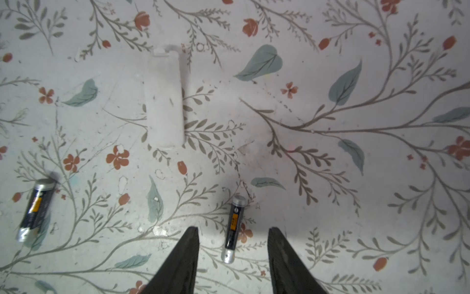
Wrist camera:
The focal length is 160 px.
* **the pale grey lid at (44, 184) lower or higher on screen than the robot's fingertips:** higher
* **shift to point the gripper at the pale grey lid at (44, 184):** 0.134m to the left and 0.010m up
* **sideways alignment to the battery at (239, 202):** 0.005m to the right
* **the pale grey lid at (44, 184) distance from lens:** 0.117m
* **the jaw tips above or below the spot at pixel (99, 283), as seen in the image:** above
